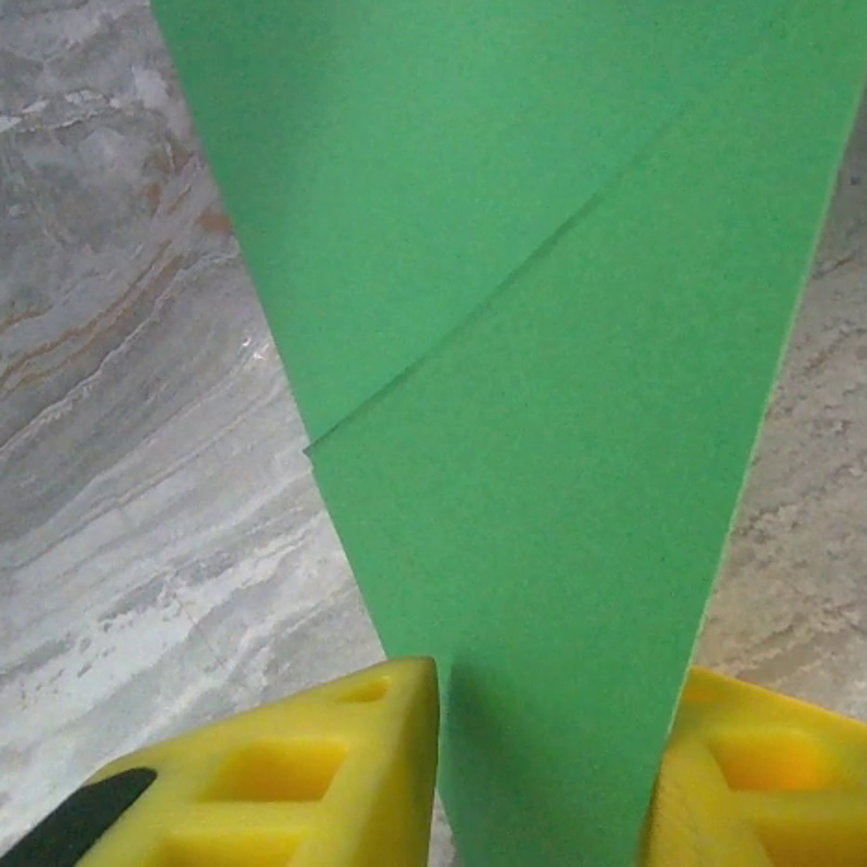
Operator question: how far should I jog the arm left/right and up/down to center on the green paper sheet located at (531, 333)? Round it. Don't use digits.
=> Right by zero centimetres, then up by four centimetres
